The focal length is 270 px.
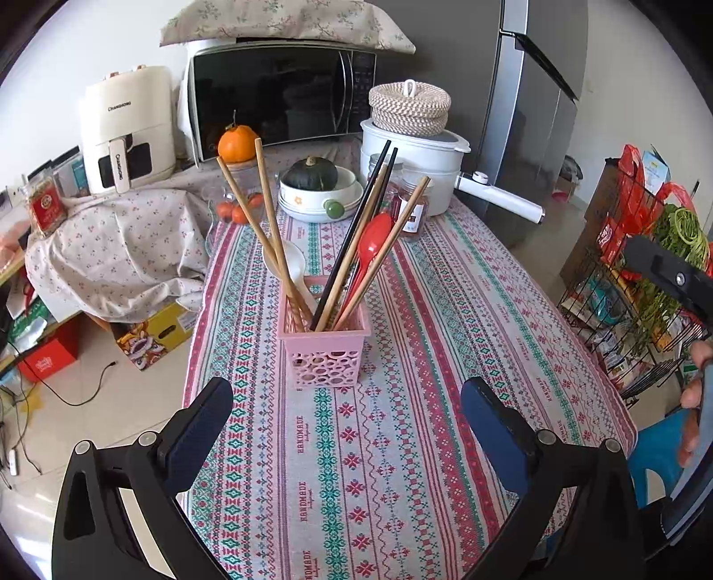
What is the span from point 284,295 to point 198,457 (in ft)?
0.61

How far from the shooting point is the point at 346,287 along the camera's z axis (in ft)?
0.86

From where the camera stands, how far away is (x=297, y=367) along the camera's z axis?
10.06 inches

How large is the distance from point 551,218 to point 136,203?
2.23 m

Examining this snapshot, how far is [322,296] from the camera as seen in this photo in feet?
0.87

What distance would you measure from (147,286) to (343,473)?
603mm

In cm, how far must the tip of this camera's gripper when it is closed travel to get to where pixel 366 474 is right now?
16.3

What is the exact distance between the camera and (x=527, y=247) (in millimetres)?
1143

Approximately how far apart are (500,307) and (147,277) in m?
0.73

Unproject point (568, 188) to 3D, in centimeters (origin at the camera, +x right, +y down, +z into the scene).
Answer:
(203.2, -103.4, 175.4)

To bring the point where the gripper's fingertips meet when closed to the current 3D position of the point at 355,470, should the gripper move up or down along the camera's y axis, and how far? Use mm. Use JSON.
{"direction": "down", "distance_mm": 129}

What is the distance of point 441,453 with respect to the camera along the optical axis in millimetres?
240

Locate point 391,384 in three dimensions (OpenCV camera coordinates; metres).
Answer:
(0.049, 0.095, 0.299)

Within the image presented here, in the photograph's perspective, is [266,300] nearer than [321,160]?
Yes

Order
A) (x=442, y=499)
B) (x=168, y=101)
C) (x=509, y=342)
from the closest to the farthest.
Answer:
(x=442, y=499) → (x=509, y=342) → (x=168, y=101)

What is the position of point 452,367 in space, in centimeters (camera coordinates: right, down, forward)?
(13.0, 8.3, 31.7)

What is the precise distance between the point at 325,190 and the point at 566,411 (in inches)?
21.29

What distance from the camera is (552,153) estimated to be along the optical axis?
0.78 m

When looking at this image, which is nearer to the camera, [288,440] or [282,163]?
[288,440]

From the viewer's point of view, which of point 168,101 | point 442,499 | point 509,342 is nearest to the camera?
point 442,499

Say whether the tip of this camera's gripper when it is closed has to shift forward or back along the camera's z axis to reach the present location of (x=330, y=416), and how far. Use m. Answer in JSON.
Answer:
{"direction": "forward", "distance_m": 0.137}

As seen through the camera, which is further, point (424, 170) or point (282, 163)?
point (282, 163)

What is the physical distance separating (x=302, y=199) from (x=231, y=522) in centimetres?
48.9

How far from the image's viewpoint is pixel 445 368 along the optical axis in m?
0.32

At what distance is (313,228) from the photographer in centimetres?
50.9

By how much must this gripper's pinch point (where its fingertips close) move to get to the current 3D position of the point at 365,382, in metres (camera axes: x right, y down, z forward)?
(0.019, 0.057, 0.169)

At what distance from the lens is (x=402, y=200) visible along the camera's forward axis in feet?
1.48
